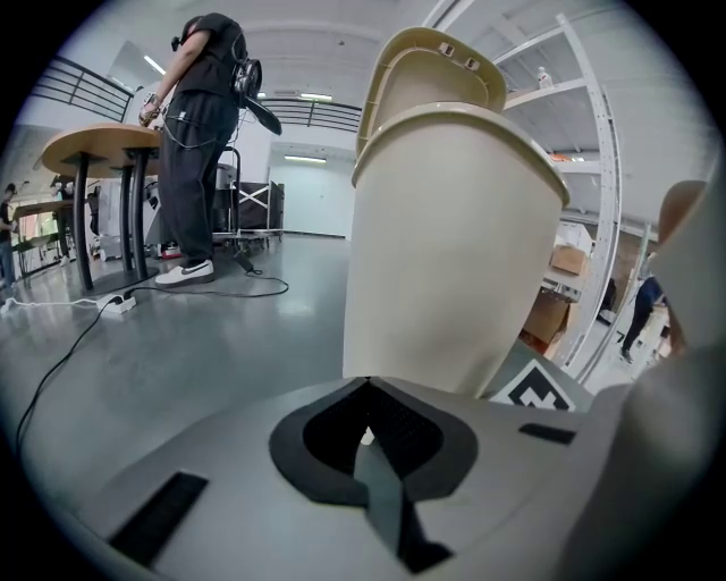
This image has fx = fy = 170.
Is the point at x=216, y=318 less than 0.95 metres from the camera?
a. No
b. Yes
b.
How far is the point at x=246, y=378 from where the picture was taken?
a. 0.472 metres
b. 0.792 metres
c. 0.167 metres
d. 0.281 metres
d.
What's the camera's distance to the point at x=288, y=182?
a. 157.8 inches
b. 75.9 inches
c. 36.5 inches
a.
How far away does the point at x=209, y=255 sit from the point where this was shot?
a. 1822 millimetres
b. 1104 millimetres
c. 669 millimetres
c.
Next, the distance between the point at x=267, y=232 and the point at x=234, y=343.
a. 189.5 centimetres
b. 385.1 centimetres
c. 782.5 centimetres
a.
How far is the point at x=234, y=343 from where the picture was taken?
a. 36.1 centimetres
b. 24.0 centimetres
a.
